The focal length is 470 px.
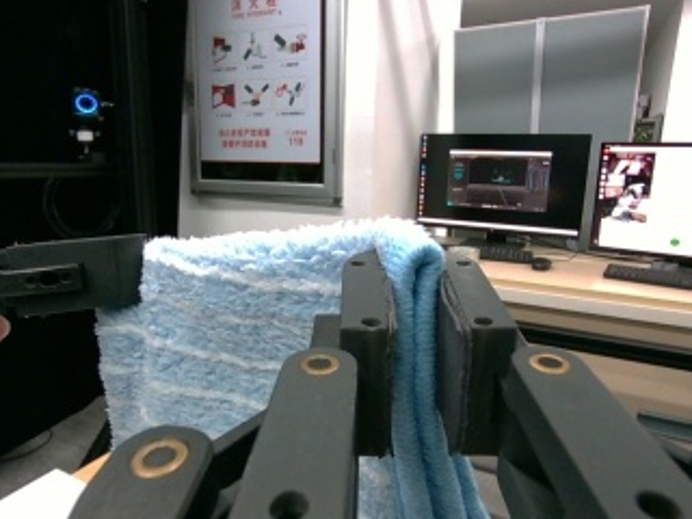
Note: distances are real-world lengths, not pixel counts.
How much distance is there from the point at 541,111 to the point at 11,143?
5.776 ft

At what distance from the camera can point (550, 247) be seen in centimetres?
173.5

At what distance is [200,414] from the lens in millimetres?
153

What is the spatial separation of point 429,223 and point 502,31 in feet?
2.643

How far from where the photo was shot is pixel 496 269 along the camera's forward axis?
57.52 inches

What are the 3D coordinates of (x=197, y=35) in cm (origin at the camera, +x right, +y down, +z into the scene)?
(-51.4, -78.1, 165.1)

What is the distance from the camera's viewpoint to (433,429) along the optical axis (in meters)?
0.091

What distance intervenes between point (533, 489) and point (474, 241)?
71.10 inches

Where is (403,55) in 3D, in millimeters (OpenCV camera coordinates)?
(197, -699, 1594)

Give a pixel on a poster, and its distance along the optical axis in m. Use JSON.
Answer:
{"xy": [256, 87], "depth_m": 1.591}

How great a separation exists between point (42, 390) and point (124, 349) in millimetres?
1817

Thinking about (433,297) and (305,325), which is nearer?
(433,297)

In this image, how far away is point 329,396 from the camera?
6.2 cm

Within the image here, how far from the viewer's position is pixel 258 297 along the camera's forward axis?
0.469ft

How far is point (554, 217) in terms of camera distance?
1.622 meters

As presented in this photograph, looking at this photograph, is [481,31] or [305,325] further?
[481,31]

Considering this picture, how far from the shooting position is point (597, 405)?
2.34 inches

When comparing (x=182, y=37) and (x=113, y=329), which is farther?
(x=182, y=37)
